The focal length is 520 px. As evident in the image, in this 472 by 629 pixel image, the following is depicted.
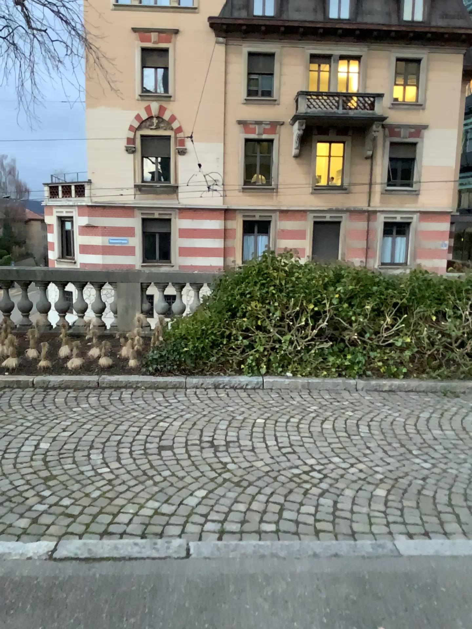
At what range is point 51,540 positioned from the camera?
2.71m

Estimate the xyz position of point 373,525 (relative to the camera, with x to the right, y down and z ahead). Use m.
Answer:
(0.81, 1.27, 3.03)

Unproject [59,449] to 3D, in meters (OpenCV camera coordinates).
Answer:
(-1.34, 1.08, 3.95)

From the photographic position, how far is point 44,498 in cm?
322

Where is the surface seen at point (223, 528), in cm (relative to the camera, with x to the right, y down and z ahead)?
(-6, 124, 292)

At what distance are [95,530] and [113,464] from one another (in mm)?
882

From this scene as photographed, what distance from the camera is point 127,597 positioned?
2.22 meters

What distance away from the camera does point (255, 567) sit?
8.13 ft

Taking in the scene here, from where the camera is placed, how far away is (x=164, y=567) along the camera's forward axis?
8.03 feet

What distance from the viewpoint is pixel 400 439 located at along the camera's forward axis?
4316 millimetres

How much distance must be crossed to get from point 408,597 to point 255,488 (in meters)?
1.31

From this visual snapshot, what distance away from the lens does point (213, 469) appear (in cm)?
373

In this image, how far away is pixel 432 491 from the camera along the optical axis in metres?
3.48

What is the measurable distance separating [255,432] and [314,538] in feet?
5.37

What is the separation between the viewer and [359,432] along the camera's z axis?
175 inches
